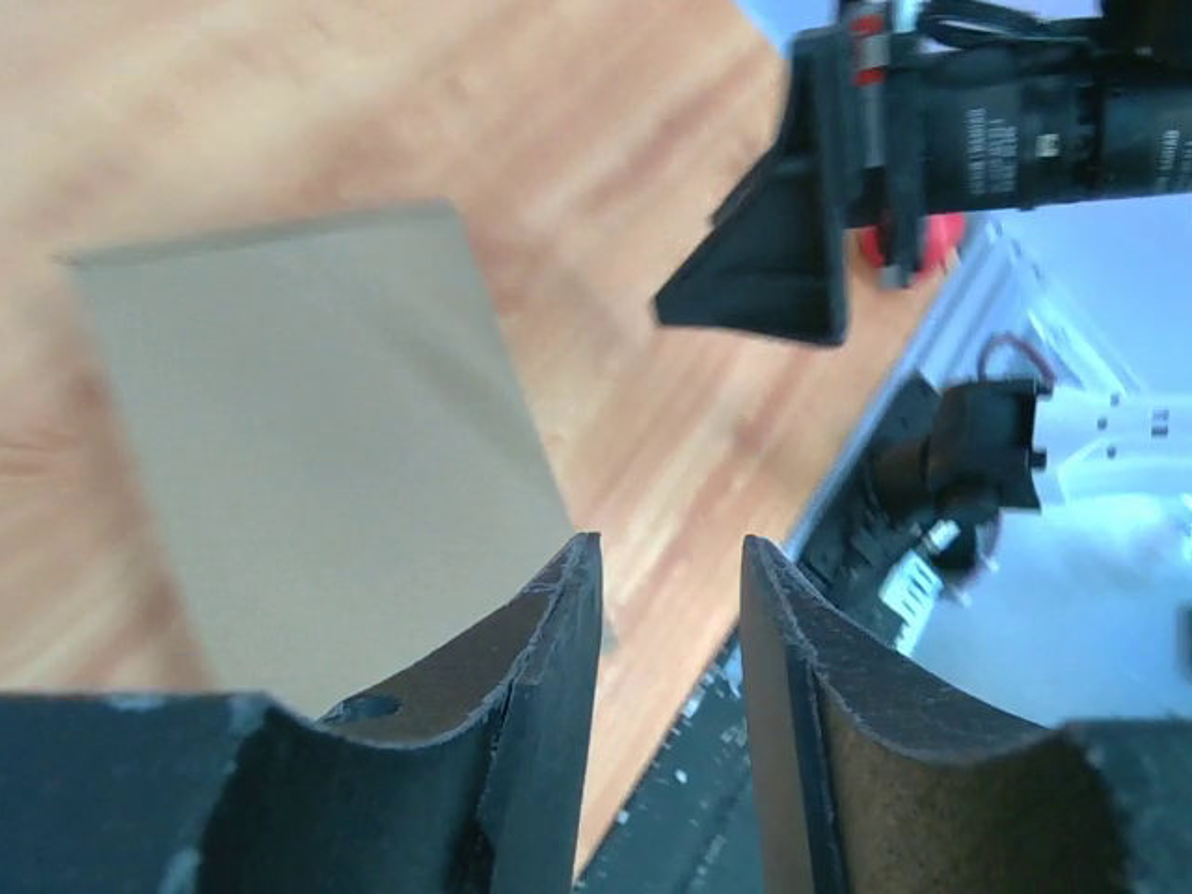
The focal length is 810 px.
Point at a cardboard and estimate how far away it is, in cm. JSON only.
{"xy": [330, 433], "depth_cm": 44.9}
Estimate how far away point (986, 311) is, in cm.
73.5
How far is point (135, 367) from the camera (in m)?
0.411
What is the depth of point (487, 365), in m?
0.500
